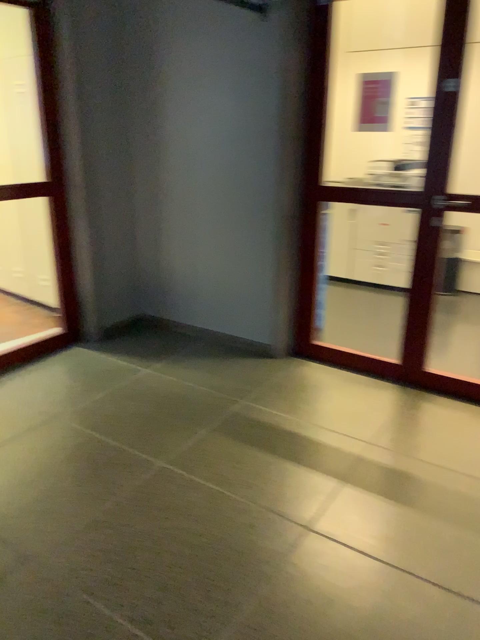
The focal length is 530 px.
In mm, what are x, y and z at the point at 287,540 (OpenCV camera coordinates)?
(176, 824, 1926)

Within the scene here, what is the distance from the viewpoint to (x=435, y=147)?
272cm

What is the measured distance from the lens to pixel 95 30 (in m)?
3.29

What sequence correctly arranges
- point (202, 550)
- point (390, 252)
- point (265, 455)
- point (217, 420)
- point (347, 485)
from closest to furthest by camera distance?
1. point (202, 550)
2. point (347, 485)
3. point (265, 455)
4. point (217, 420)
5. point (390, 252)

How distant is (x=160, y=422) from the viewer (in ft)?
8.85

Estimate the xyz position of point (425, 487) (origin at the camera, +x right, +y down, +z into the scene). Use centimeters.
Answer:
(78, 73, 222)

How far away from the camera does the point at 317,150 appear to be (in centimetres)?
311

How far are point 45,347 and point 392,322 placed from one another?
2.53 meters

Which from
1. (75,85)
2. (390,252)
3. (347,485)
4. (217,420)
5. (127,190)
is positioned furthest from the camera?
(390,252)

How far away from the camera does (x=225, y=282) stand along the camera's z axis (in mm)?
3611

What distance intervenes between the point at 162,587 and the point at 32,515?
637 millimetres

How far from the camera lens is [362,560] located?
1.84m

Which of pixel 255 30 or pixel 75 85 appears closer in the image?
pixel 255 30

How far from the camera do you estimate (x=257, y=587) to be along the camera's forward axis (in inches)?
67.9

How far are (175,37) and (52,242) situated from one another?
59.6 inches

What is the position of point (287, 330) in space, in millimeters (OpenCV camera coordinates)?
(315, 111, 3447)

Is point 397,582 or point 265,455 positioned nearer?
point 397,582

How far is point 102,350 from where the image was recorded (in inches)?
140

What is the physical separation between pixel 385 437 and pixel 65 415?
1.62 meters

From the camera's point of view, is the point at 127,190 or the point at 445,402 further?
the point at 127,190

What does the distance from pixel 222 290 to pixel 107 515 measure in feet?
6.22

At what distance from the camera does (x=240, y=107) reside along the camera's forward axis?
3189 mm

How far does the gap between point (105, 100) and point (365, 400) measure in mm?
2510
